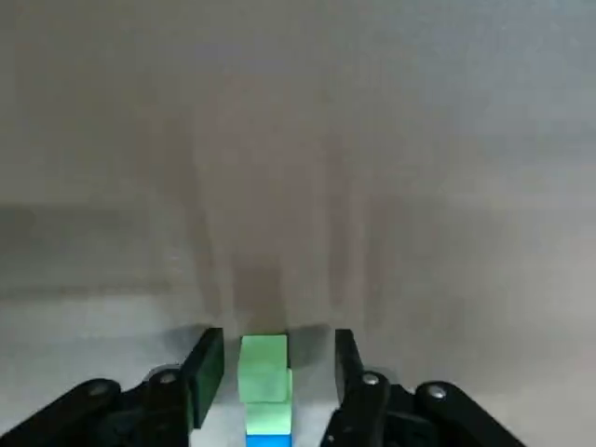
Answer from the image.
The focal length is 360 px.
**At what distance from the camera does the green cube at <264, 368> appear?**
0.137 m.

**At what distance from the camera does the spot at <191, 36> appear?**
0.116 m.

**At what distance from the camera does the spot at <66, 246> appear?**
0.140 m.

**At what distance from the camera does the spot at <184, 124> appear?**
0.126 m.

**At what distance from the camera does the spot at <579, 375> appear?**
0.177 m.

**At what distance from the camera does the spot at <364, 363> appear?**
0.167 m.

